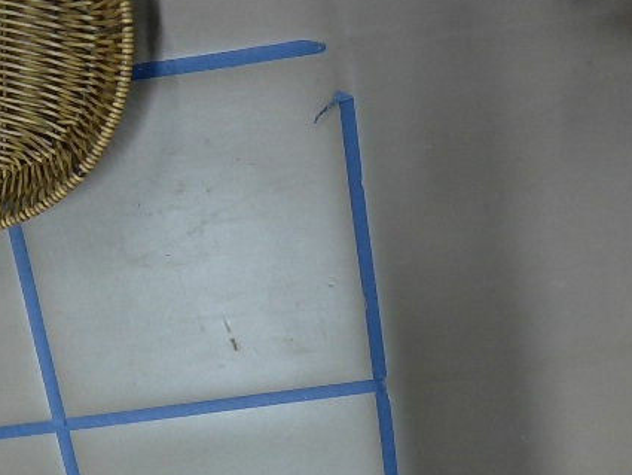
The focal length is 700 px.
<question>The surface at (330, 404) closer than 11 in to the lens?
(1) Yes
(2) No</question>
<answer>(2) No</answer>
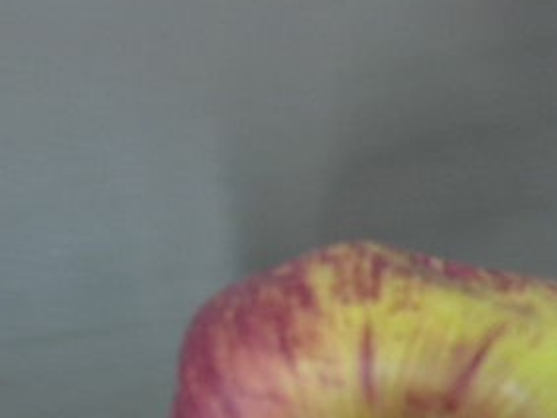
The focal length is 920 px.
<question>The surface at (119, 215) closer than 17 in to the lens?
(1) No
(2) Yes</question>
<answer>(2) Yes</answer>
